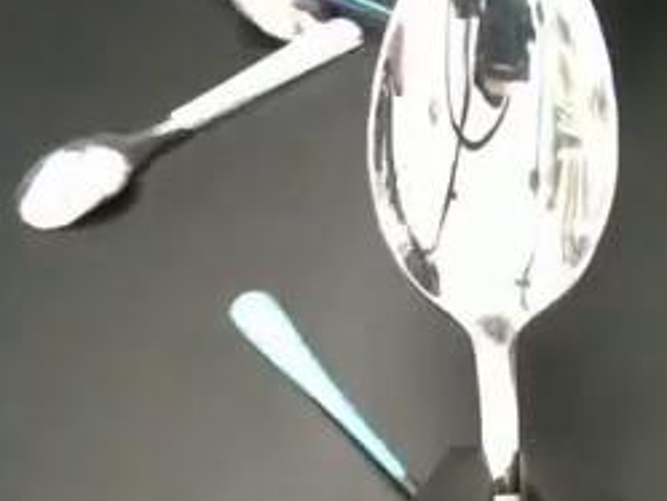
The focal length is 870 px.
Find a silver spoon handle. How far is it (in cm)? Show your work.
Location: (328, 41)
Edge pixels: (166, 125), (354, 27)
Apparent size = √((354 - 166)² + (125 - 27)²) = 212 px
Physical size ≈ 10.4 cm
Depth = focal length × physical size / apparent size = 870 × 10.4 / 212 = 42.7 cm
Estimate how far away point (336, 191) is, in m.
0.373
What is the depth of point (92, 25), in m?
0.421
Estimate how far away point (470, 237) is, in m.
0.114
